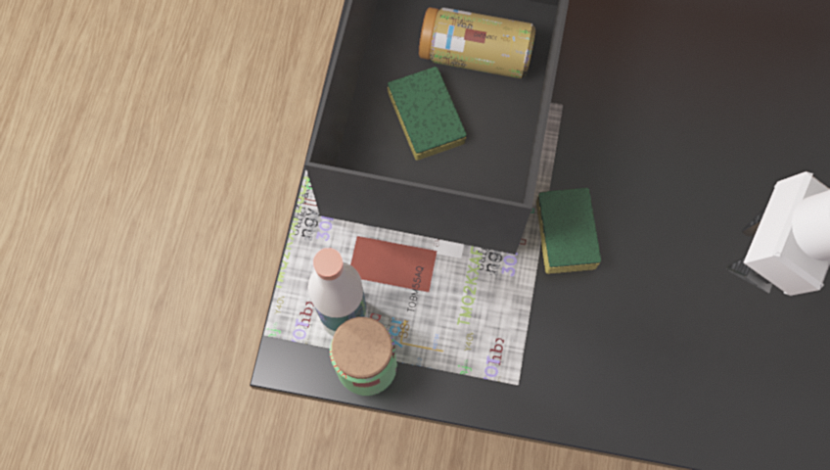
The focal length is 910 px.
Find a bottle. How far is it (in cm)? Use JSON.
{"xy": [336, 291], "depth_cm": 97.3}
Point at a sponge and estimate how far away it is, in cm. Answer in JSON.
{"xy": [427, 113], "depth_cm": 120.1}
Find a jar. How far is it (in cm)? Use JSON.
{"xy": [363, 355], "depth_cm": 100.8}
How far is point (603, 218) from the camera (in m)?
1.188
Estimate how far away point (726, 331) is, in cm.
114.0
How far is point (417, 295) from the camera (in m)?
1.153
